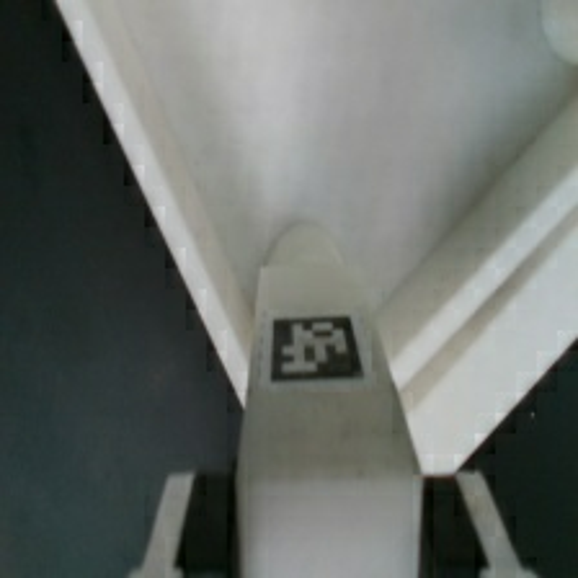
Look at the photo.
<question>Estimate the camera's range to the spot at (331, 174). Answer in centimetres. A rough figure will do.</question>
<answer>14 centimetres</answer>
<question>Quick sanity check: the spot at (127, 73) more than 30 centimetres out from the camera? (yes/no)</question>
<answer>no</answer>
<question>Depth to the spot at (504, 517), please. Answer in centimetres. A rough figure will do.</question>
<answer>18 centimetres</answer>
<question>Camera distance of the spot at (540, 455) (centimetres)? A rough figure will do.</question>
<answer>17 centimetres</answer>
